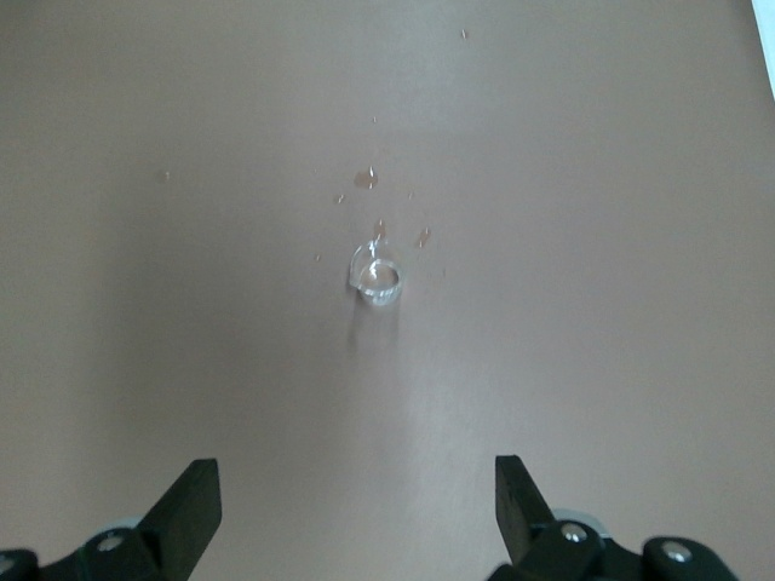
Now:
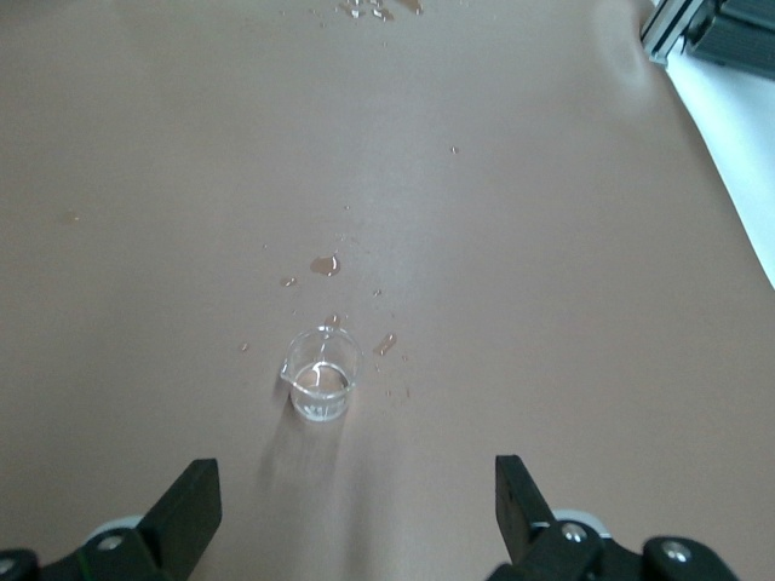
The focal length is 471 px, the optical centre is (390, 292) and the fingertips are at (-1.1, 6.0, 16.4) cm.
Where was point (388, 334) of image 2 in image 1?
[423, 229]
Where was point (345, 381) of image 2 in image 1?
[396, 274]
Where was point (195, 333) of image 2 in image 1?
[280, 253]
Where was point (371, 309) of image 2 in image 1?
[408, 210]
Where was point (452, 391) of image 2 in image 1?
[478, 267]
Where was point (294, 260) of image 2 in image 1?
[341, 179]
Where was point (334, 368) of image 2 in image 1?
[386, 265]
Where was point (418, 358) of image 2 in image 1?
[449, 246]
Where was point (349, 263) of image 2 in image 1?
[384, 173]
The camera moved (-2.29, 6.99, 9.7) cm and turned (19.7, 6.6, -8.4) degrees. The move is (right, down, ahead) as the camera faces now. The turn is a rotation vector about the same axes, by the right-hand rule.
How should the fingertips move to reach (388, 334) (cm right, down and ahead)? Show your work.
Same point in image 1: (423, 229)
Lens distortion: small
Without the rotation = (423, 229) rotated by (-19.7, -6.6, 8.4) degrees = (365, 394)
Shift in y = 394 - 334 = 60 px
Pixels from centre = 394 - 292 = 102 px
Depth = (focal length · move down - pixels from centre · move ahead) / shift = (471 · 6.99 - 102 · 9.7) / 60 = (3292.29 - 989.4) / 60 = 2302.89 / 60 = 38.4 cm
Right of the camera = (x - centre x) · depth / focal length = (388 - 390) · 38.4 / 471 = -0.2 cm
Down from the camera = (y - centre y) · depth / focal length = (334 - 292) · 38.4 / 471 = 3.4 cm
From the fingertips = (right, down, depth) - fingertips = (-0.2, 3.4, 38.4) - (-1.1, 6.0, 16.4) = (0.9, -2.6, 22.0) cm
If I closed now, would that point be between the fingertips? no
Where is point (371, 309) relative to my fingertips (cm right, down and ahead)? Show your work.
Same point in image 1: (408, 210)
Lens distortion: small
Without the rotation = (408, 210) rotated by (-19.7, -6.6, 8.4) degrees = (353, 373)
Shift in y = 373 - 309 = 64 px
Pixels from centre = 373 - 292 = 81 px
Depth = (focal length · move down - pixels from centre · move ahead) / shift = (471 · 6.99 - 81 · 9.7) / 64 = (3292.29 - 785.7) / 64 = 2506.59 / 64 = 39.2 cm
Right of the camera = (x - centre x) · depth / focal length = (371 - 390) · 39.2 / 471 = -1.6 cm
Down from the camera = (y - centre y) · depth / focal length = (309 - 292) · 39.2 / 471 = 1.4 cm
From the fingertips = (right, down, depth) - fingertips = (-1.6, 1.4, 39.2) - (-1.1, 6.0, 16.4) = (-0.5, -4.6, 22.8) cm
If I closed now, would that point be between the fingertips? no
